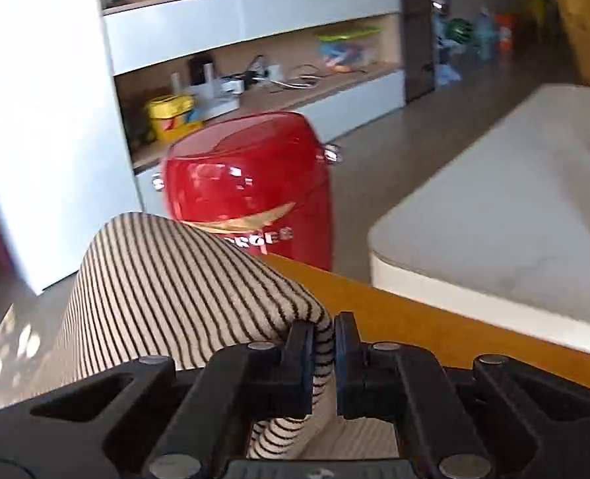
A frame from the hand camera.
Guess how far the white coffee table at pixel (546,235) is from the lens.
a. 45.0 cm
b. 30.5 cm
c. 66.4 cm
c.
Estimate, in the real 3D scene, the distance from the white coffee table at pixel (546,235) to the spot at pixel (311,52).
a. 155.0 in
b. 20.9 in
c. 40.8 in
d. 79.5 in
d.
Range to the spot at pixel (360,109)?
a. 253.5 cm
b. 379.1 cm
a.
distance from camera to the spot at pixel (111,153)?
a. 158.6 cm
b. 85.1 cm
a.
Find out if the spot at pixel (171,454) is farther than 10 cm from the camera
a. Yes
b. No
b.
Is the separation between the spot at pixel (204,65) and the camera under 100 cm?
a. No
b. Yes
a.
